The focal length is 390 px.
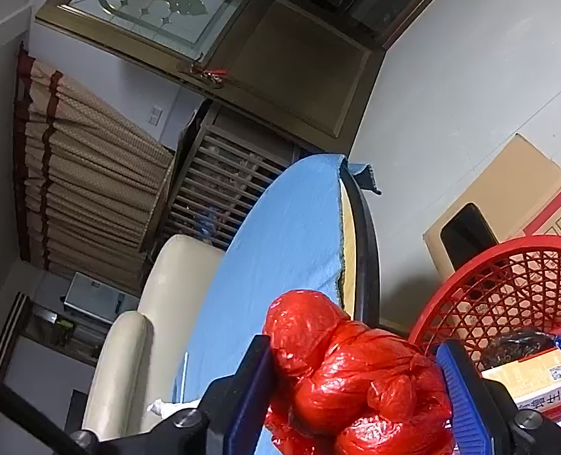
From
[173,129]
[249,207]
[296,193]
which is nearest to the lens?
[296,193]

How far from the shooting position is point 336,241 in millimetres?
476

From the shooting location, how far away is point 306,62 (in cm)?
226.0

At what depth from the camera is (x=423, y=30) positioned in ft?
6.745

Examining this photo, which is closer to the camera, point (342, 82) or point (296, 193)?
point (296, 193)

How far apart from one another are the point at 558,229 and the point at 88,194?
407.0 cm

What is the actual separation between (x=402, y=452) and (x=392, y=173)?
66.99 inches

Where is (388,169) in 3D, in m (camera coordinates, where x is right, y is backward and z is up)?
(0.505, -1.750, 0.275)

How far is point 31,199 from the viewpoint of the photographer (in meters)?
3.762

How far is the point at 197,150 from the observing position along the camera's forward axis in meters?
2.446

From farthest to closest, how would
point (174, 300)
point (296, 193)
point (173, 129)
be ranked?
point (173, 129)
point (174, 300)
point (296, 193)

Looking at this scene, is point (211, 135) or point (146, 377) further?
point (211, 135)

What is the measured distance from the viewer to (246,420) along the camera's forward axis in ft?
0.295

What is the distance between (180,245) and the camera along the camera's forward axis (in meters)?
1.383

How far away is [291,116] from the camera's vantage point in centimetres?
218.8

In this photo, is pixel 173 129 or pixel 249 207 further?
pixel 173 129

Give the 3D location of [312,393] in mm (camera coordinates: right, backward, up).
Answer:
(9, -120, -55)

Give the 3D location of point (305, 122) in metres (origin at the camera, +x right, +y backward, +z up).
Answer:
(0.136, -2.219, 0.622)

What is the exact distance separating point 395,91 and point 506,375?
2054 millimetres

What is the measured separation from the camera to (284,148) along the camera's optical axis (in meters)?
2.535

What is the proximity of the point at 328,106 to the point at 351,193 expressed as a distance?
1934mm

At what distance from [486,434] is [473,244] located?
1.544 feet

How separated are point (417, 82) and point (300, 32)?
87.8 centimetres
